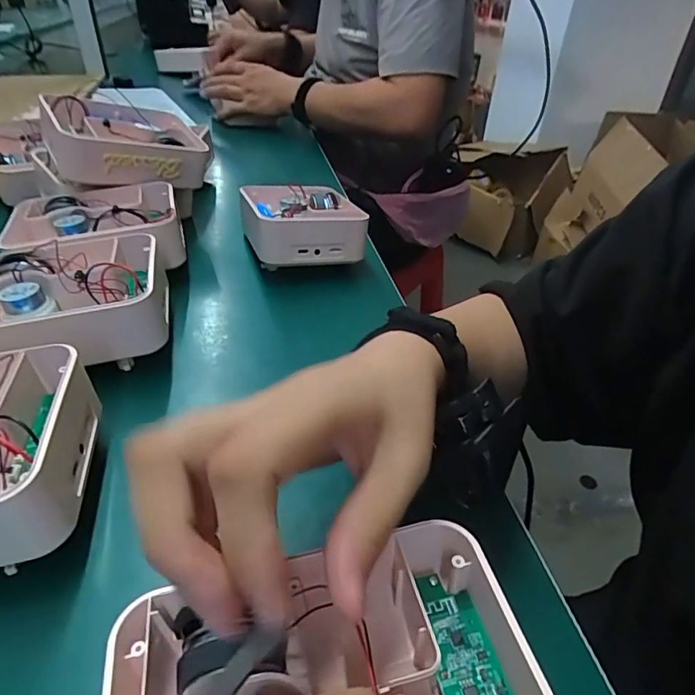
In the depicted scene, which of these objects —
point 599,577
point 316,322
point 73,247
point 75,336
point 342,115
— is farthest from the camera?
point 599,577

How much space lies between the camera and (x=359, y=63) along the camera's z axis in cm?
77.7

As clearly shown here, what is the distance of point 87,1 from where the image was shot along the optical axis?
3.942ft

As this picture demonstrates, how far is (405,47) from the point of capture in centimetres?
66.7

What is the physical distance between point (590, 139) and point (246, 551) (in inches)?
97.77

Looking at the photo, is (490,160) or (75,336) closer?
(75,336)

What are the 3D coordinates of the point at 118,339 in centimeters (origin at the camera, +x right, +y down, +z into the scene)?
(-13.8, -0.5, 29.5)

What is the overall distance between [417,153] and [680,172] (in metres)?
0.67

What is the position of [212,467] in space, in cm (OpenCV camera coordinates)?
(-3.4, 3.0, 12.2)

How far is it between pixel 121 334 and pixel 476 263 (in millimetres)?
1801

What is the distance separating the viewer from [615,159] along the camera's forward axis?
64.53 inches

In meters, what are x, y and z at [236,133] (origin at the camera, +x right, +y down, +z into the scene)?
(-0.190, -0.366, 0.840)

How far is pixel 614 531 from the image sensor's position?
1090 mm

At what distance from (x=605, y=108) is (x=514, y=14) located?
2.089 feet

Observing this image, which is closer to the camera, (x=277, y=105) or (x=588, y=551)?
(x=277, y=105)

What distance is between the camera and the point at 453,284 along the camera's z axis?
1.95m

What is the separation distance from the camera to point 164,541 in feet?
0.41

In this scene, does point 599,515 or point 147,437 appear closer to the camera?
point 147,437

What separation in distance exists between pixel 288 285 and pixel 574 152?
2036 mm

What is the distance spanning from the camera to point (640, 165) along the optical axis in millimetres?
1618

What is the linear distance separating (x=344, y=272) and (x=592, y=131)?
2.17 metres

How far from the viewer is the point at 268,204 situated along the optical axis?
0.48 metres

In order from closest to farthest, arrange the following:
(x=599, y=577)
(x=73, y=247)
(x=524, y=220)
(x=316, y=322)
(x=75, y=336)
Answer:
1. (x=75, y=336)
2. (x=73, y=247)
3. (x=316, y=322)
4. (x=599, y=577)
5. (x=524, y=220)
